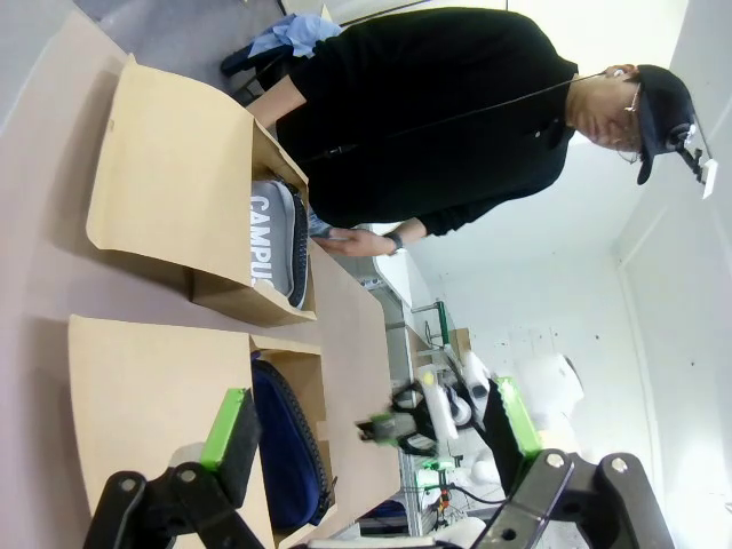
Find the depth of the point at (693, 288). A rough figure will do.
2.4 metres
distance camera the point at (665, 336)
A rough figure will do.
2.8 metres
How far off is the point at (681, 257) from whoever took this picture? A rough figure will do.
2.5 metres
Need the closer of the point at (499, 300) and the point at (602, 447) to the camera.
the point at (602, 447)
